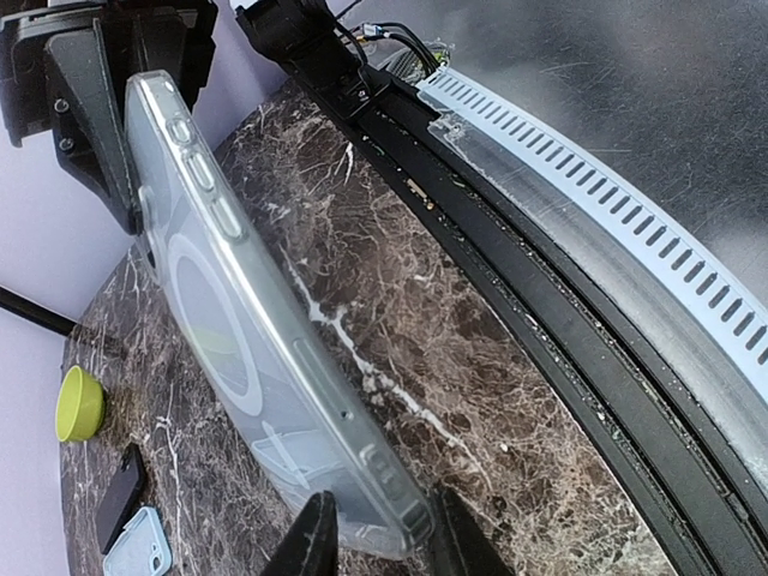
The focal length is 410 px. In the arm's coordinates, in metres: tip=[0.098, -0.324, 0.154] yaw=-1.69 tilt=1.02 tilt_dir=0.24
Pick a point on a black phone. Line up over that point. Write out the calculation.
Black phone: at (126, 485)
Spot straight below the gripper: (383, 507)
Gap right in the picture ~ -0.402 m
Gap up in the picture ~ -0.008 m, after correcting for the viewing angle (in raw pixels, the point is above the landing spot)
Picture right, in the arm's axes = (cos(yaw), sin(yaw)) = (cos(-1.69), sin(-1.69)) = (-0.119, -0.993)
Picture up, in the arm's axes = (-sin(yaw), cos(yaw)) = (0.993, -0.119)
Move = gap right * picture right + gap up * picture up = -0.402 * (-0.119, -0.993) + (-0.008) * (0.993, -0.119) = (0.040, 0.400) m
Goal = tip + move = (0.098, -0.324) + (0.040, 0.400) = (0.138, 0.076) m
Distance to move = sqrt(0.040**2 + 0.400**2) = 0.402 m
Lined up before moving (within 0.02 m)? 0.402 >= 0.02, so no
